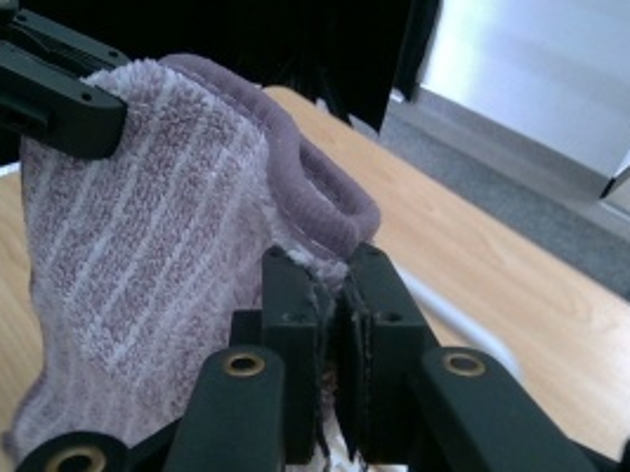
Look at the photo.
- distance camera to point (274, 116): 5in
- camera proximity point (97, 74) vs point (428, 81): point (97, 74)
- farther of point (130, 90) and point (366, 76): point (366, 76)
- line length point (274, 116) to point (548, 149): 68in
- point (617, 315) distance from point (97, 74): 17in
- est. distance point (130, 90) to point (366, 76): 58in
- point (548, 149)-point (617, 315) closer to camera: point (617, 315)
